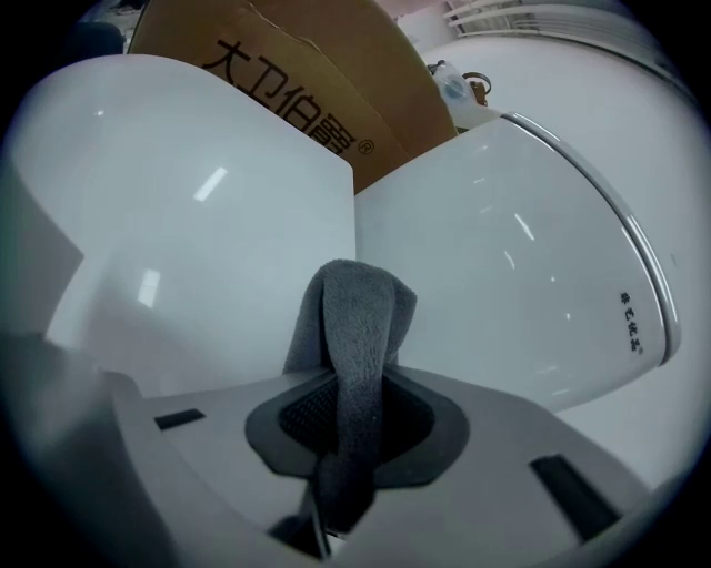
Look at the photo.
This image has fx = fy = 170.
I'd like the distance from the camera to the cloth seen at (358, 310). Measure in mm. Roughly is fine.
99 millimeters.
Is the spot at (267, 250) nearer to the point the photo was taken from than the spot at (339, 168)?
Yep.
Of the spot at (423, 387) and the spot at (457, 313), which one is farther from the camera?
The spot at (457, 313).
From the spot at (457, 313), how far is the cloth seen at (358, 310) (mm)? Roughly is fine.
90 millimeters.
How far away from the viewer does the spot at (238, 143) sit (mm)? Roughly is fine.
116 millimeters.
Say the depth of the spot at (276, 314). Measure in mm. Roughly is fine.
107 millimeters.
